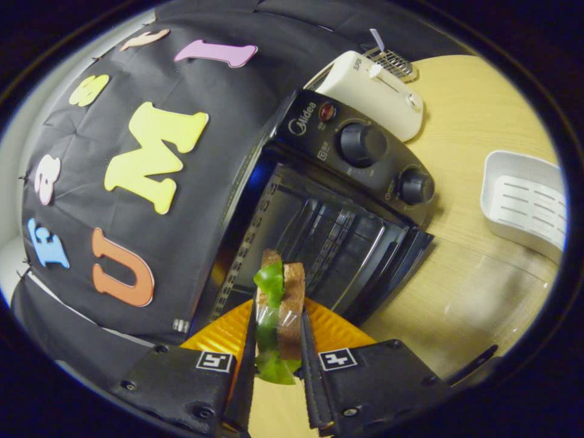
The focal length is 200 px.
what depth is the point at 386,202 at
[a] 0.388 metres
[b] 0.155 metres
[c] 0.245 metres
b

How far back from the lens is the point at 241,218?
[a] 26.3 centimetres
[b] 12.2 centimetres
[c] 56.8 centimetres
b

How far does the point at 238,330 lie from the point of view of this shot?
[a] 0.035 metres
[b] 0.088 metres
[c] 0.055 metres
b

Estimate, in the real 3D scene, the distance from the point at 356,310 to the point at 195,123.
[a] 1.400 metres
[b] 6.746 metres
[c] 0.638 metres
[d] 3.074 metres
c

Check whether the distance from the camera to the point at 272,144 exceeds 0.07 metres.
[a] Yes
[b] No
a

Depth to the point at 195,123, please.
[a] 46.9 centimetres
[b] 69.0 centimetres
a

